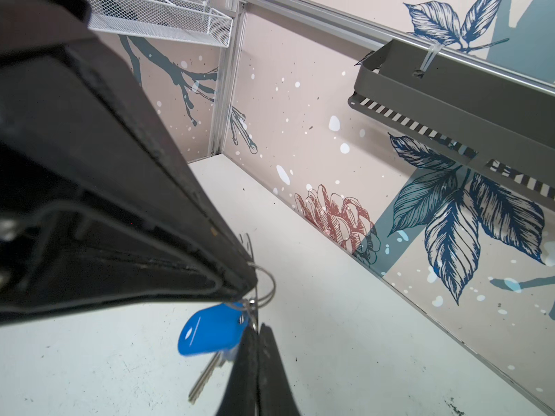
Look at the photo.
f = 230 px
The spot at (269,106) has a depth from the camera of 26.2 inches.
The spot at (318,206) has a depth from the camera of 26.8 inches.
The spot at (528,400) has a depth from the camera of 19.5 inches.
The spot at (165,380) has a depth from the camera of 12.6 inches.
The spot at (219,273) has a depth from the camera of 3.0 inches.
